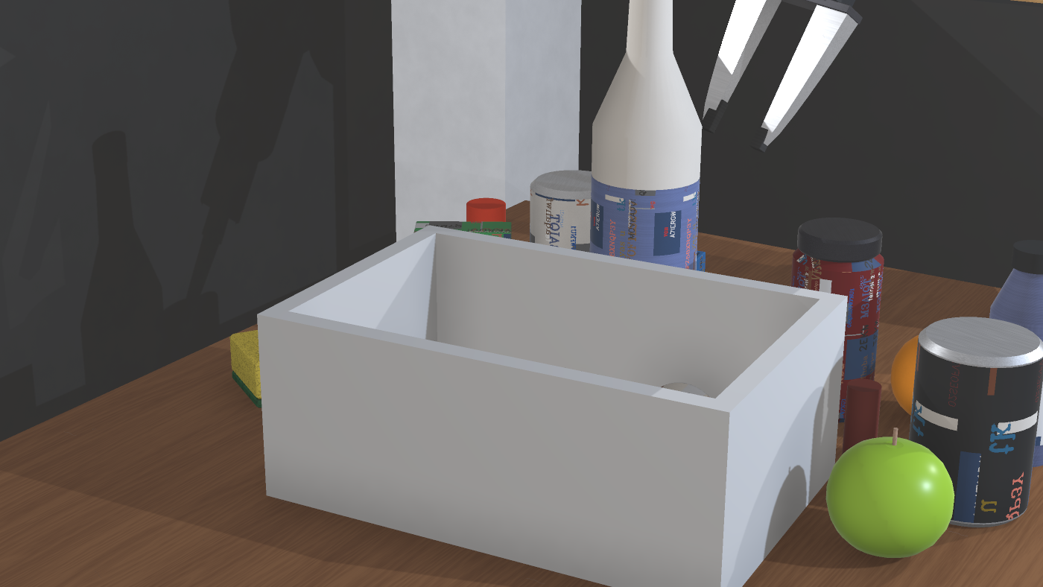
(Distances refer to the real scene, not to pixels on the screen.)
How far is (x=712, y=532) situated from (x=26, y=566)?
38.9cm

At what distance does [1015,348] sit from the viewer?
3.220ft

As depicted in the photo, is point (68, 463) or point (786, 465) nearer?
point (786, 465)

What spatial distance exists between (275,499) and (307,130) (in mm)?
628

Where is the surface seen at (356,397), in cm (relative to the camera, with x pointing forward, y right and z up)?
(98.4, -9.7, -6.1)

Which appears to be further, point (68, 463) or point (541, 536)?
point (68, 463)

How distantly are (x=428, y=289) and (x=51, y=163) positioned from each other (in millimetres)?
367

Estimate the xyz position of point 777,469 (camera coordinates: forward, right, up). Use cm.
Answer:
(96.3, 14.7, -10.1)

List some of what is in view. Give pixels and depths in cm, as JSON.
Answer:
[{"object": "cylinder", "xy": [861, 412], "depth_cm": 107.8}]

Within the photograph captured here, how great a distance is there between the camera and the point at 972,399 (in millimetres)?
976

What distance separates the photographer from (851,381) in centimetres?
108.8

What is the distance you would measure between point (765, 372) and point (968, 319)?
0.579 feet

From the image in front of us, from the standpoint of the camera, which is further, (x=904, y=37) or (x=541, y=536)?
(x=904, y=37)

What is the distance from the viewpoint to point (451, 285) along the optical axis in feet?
3.796

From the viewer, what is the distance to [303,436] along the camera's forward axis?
1.012 meters

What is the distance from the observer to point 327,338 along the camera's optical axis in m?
0.981

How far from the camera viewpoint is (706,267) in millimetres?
1452

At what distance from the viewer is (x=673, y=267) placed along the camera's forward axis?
1.084 meters
